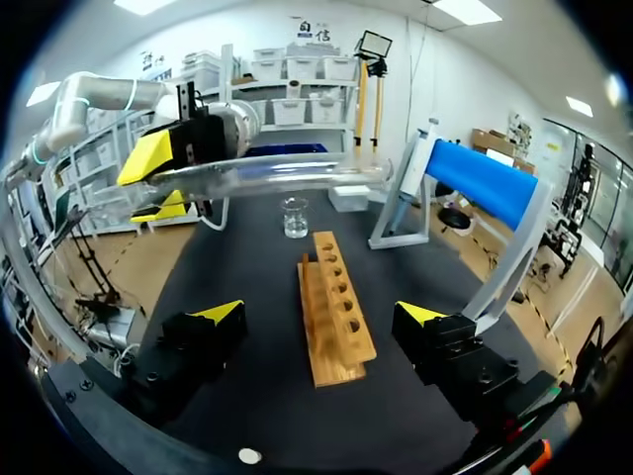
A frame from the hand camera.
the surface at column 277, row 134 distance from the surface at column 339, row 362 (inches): 92.7
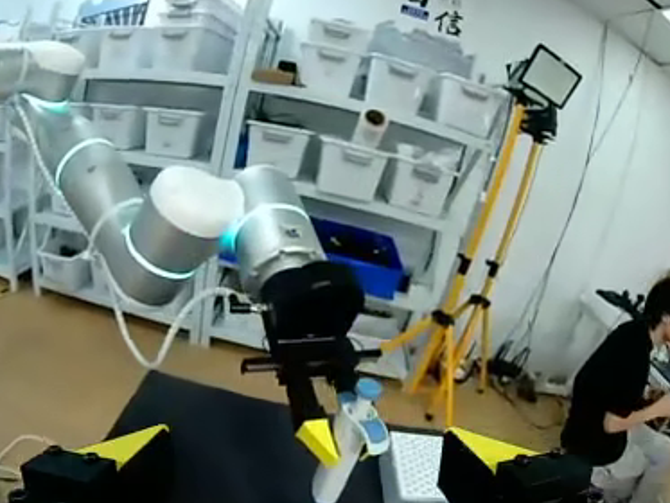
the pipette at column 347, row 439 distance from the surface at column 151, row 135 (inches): 68.4
